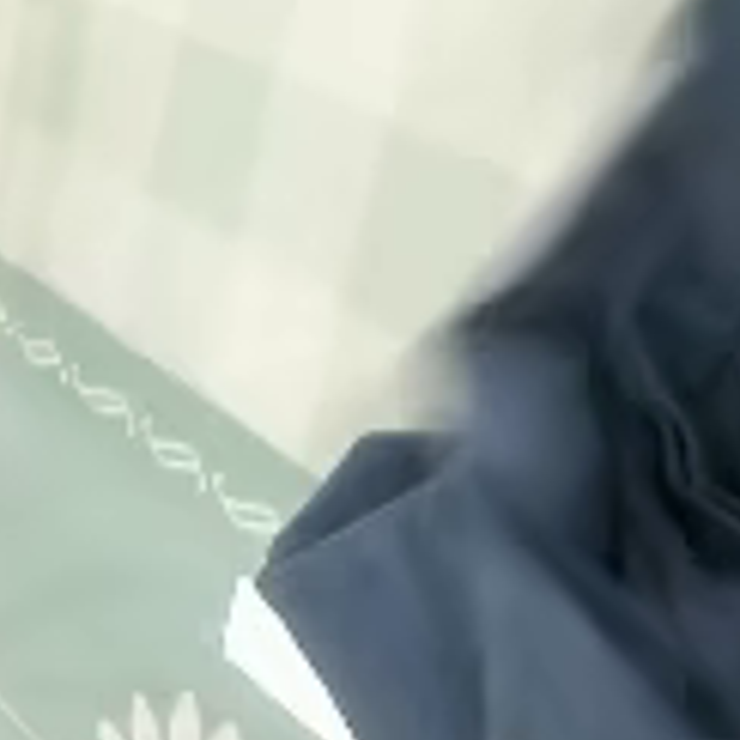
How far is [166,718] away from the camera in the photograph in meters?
0.39

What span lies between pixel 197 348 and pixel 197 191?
4.1cm

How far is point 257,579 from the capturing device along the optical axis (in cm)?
33.9

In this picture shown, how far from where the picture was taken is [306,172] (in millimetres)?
334

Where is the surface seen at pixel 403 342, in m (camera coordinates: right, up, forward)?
(0.007, 0.006, 0.313)

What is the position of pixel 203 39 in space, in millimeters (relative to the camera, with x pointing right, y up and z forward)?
(-42, 83, 360)

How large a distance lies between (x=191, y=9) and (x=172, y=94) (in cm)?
2.2

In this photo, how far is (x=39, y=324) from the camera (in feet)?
1.41

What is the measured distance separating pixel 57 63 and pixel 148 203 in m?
0.06

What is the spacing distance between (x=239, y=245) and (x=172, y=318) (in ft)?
0.12

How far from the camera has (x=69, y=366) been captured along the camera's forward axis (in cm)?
41.7

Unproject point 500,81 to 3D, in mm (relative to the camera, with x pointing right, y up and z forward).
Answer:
(26, 58, 290)

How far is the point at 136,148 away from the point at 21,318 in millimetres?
82

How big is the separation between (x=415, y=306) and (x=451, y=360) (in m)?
0.02

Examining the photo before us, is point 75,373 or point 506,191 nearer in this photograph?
point 506,191

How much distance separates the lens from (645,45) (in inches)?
10.38

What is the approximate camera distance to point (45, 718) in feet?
1.44

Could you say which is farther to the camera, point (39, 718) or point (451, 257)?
point (39, 718)

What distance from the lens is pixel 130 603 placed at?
0.40m

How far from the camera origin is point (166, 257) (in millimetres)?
377
